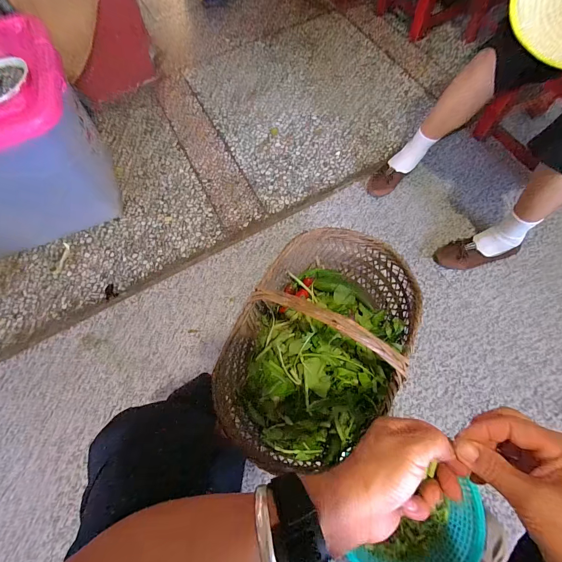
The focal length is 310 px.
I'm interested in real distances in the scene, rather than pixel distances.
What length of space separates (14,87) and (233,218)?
589mm

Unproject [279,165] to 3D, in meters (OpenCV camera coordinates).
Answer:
(-0.004, -0.403, 1.078)

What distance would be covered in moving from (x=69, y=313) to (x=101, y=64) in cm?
94.0

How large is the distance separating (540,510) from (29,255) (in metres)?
1.270

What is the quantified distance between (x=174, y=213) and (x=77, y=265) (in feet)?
1.103

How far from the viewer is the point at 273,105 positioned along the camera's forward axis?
1.194 metres

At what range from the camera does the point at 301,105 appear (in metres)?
1.191

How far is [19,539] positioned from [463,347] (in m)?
1.129

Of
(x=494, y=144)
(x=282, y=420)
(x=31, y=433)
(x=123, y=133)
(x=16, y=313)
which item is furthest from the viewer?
(x=123, y=133)

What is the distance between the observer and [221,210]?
1015 mm

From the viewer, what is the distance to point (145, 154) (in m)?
1.122

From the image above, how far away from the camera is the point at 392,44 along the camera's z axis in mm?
1335

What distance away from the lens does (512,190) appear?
96.1 cm

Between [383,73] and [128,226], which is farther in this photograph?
[383,73]

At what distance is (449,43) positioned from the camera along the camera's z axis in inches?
47.77

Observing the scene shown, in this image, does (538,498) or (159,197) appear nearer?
(538,498)

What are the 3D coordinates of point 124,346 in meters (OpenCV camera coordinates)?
(-0.427, 0.179, 0.840)

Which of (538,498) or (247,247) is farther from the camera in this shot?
(247,247)

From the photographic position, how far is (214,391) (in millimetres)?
584

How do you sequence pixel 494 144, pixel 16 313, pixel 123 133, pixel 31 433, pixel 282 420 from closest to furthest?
pixel 282 420, pixel 31 433, pixel 16 313, pixel 494 144, pixel 123 133

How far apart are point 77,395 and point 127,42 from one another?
1269 mm

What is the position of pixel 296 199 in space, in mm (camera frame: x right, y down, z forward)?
(50, -272, 1020)

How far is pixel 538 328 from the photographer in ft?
2.650
